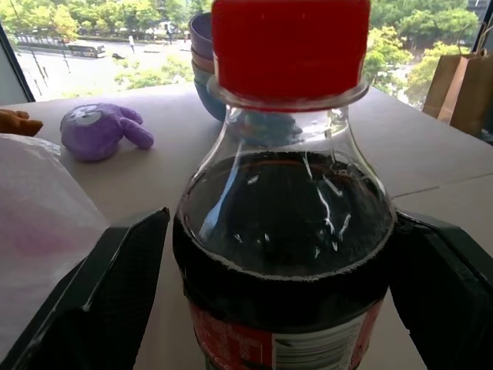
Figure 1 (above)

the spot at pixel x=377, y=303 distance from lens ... 8cm
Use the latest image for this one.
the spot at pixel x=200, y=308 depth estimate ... 8cm
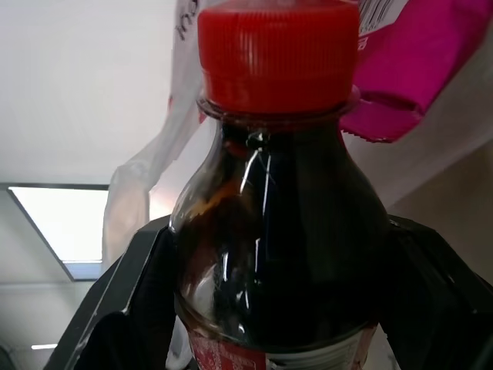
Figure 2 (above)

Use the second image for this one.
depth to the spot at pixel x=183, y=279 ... 7cm
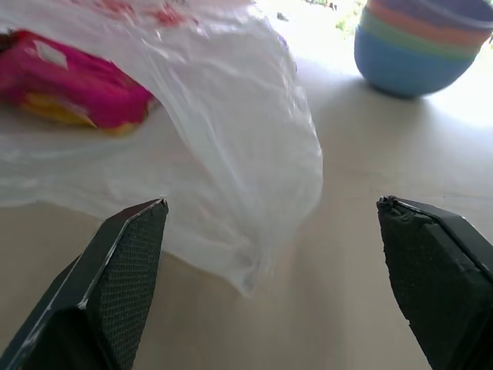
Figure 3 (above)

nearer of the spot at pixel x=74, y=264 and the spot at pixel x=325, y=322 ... the spot at pixel x=74, y=264
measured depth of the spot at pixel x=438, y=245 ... 7cm
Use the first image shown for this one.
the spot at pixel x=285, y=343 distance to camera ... 7cm
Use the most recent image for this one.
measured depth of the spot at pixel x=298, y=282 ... 13cm
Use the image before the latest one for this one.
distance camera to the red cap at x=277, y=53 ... 5cm
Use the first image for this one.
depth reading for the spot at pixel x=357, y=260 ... 7cm
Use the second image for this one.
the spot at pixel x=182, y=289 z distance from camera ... 7cm
